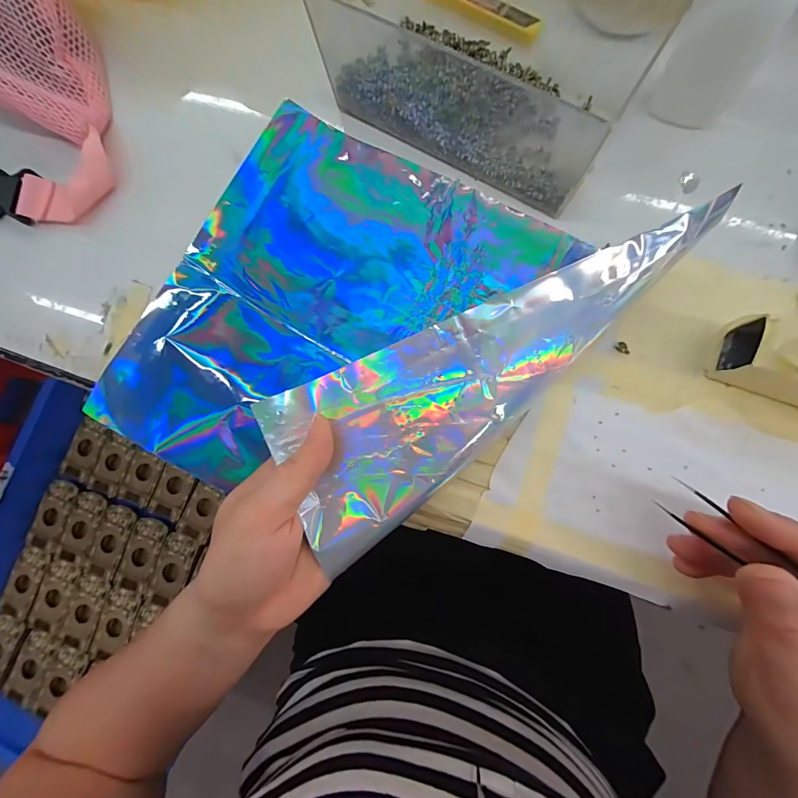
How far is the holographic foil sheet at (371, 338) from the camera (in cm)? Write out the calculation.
Edge pixels: (87, 411), (735, 188)
Real size ≈ 40.1 cm
Apparent size = sqrt((735 - 87)^2 + (411 - 188)^2) = 685 px
Focal length ≈ 360 px
Distance = focal length * real size / apparent size = 360 * 40.1 / 685 = 21.1 cm
